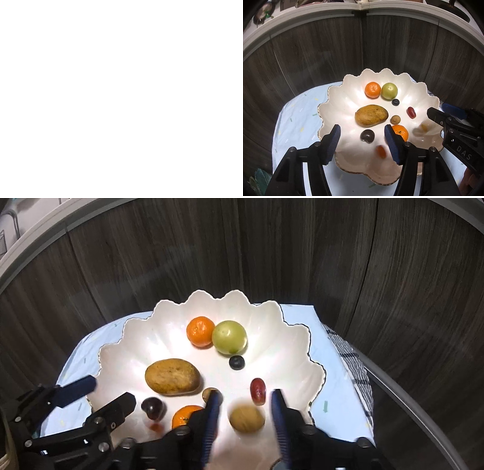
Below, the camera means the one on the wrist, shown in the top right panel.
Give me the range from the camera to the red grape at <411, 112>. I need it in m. 0.218 meters.
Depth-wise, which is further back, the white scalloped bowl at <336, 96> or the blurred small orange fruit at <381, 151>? The white scalloped bowl.
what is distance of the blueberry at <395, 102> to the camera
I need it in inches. 9.8 inches.
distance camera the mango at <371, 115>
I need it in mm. 195 millimeters.
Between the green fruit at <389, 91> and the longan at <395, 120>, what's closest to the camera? The longan.
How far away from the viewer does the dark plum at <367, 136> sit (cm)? 17.8 centimeters.
